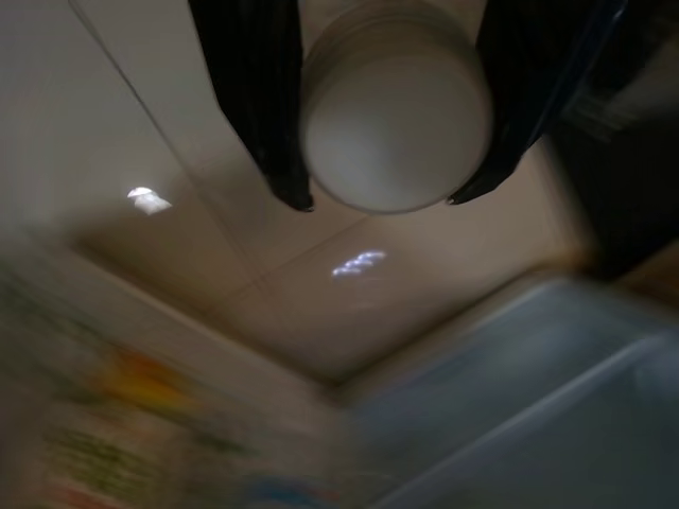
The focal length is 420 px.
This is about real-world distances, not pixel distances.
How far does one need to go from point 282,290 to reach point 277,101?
72.6 centimetres

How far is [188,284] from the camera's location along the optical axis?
765 millimetres

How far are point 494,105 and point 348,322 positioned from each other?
2.489 ft

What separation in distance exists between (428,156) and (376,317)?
2.492 ft

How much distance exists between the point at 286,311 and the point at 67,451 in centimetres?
52.5

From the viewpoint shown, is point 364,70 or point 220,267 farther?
point 220,267

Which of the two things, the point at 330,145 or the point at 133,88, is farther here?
the point at 133,88

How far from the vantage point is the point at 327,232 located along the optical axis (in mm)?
775

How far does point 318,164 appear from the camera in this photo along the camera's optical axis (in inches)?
3.21

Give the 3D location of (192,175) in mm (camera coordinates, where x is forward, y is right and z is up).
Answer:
(709, -248, 152)

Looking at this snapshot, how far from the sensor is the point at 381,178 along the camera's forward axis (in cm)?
8.2

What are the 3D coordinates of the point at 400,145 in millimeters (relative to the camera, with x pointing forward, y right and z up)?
(78, 11, 22)

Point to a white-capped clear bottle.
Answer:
[398, 117]

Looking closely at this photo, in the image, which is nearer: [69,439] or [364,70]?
[364,70]

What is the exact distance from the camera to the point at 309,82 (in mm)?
75

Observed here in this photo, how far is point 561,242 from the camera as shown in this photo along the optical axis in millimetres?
835

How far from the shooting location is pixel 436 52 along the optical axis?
0.224ft

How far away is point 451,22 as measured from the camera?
76 millimetres
